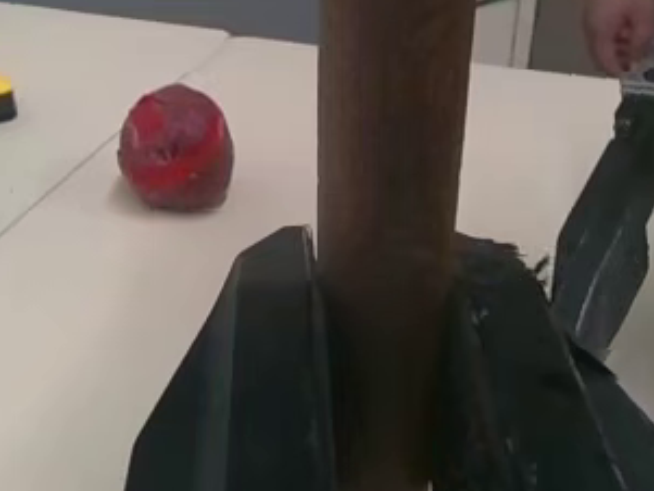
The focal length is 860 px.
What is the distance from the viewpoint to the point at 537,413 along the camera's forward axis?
2.60 inches

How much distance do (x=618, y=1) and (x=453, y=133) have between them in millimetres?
777

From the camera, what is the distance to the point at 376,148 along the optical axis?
0.073 metres

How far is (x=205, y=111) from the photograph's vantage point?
397mm

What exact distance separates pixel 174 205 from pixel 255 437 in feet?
1.154

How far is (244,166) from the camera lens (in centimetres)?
46.2

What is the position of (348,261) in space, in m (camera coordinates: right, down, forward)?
(0.002, 0.001, 0.078)

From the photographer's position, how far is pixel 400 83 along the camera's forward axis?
70 mm

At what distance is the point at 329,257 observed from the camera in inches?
3.14

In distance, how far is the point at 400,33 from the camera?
68 millimetres

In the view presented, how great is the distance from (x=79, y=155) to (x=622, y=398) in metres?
0.434

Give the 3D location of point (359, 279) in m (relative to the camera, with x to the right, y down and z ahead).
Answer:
(0.003, 0.003, 0.079)

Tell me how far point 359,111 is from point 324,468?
0.029 metres

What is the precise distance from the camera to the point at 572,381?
0.228 ft

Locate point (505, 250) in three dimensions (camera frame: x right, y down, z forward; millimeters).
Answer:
(17, 0, 86)

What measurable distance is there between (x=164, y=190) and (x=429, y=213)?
0.333 meters

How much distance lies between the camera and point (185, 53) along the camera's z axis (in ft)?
2.013
